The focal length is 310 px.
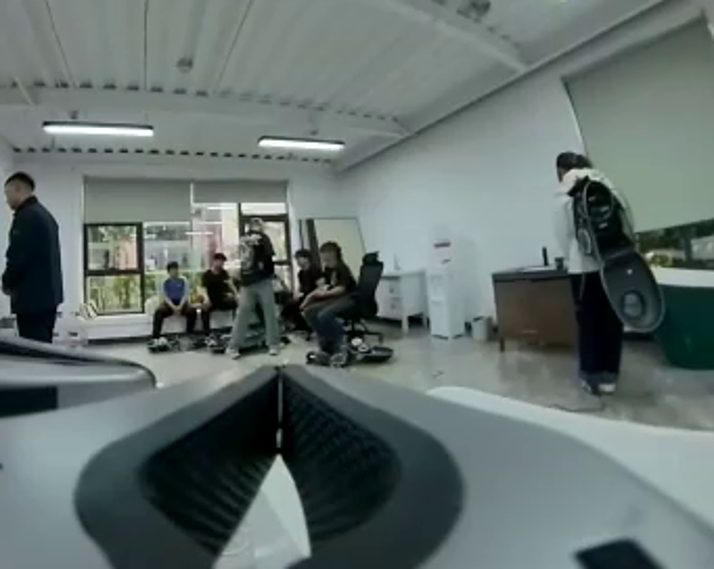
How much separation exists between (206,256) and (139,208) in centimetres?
130.4

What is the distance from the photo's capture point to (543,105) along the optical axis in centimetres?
288.2

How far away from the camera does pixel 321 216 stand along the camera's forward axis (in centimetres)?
533.1

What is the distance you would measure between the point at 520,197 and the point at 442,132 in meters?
1.339

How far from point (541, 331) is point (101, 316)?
17.619 ft

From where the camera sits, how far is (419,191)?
14.367 feet

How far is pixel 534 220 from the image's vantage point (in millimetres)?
3290

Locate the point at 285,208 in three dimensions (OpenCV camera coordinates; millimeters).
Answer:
(-1196, -1285, 5180)

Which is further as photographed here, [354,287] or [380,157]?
[380,157]

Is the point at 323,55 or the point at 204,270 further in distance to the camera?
the point at 204,270

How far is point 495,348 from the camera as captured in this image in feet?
10.628

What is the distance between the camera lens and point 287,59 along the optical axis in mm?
2332

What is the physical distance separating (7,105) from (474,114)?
5.173 m

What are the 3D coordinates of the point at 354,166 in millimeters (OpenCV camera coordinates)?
(12, -2053, 5318)

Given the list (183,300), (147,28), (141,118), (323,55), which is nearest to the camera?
(147,28)

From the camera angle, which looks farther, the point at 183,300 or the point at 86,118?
the point at 183,300

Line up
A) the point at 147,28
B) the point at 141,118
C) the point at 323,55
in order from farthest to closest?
1. the point at 141,118
2. the point at 323,55
3. the point at 147,28

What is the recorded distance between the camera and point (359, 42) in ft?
7.417

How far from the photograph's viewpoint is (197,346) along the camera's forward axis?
3885 mm

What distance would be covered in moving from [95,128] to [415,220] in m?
4.176

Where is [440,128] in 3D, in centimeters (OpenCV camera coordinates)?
(118.8, -200.3, 390.0)

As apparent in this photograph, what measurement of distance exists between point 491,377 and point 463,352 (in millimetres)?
689

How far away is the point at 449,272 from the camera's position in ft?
12.084
